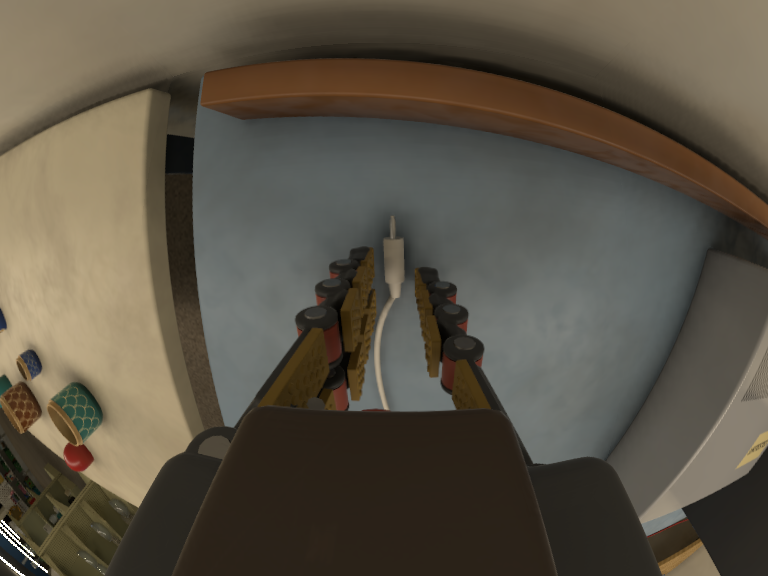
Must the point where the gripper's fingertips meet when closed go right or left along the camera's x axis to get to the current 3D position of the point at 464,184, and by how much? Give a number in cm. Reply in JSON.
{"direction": "right", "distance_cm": 4.3}

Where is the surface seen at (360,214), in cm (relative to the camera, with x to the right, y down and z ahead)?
(-1.4, -4.5, 18.7)

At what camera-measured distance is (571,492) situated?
0.037 metres

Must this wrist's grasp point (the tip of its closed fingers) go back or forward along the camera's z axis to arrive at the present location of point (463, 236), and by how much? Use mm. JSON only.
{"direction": "forward", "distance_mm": 20}

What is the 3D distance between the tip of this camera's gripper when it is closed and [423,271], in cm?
2.1

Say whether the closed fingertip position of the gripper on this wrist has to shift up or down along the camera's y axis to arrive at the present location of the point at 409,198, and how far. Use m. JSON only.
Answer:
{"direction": "up", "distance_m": 0.058}

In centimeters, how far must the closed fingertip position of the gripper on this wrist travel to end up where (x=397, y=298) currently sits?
3.5

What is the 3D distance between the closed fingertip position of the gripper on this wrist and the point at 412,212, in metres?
0.054

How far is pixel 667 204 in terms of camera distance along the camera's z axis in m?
0.169

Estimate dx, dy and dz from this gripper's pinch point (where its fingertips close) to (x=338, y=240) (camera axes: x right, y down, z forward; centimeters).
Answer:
(-3.4, -3.4, 2.4)

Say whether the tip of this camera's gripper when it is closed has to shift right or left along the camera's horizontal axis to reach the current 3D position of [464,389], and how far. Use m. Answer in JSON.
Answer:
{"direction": "right", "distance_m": 0.019}

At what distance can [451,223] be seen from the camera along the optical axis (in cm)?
18.6

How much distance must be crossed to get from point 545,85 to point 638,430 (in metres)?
0.337

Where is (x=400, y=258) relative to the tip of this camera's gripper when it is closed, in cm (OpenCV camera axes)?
(0.4, -2.2, 1.5)

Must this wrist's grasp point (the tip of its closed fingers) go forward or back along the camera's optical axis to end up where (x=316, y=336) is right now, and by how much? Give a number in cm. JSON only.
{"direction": "back", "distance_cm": 7.6}

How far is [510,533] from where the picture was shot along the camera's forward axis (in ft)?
0.059

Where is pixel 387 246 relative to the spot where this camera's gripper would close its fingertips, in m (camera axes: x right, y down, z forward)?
(-0.004, -0.029, 0.013)

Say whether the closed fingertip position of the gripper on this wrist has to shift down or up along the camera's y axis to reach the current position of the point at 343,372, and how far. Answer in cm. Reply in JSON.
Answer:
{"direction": "down", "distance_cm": 2.8}

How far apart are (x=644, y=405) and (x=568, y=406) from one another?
105 millimetres

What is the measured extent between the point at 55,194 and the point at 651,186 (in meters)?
0.544
